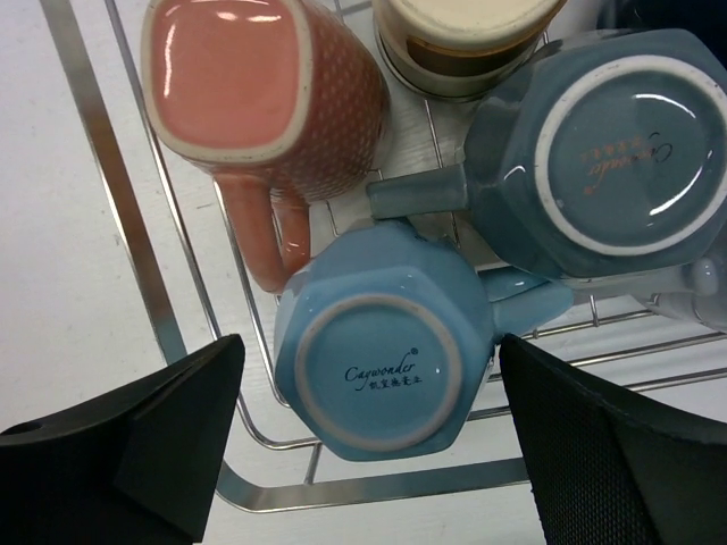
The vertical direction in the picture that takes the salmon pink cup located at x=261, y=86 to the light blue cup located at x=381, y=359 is down.
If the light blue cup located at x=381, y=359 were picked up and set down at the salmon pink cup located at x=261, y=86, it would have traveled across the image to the left.
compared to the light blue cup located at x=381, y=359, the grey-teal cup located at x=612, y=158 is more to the right in this shot.
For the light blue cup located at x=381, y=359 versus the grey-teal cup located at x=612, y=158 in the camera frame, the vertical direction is down.
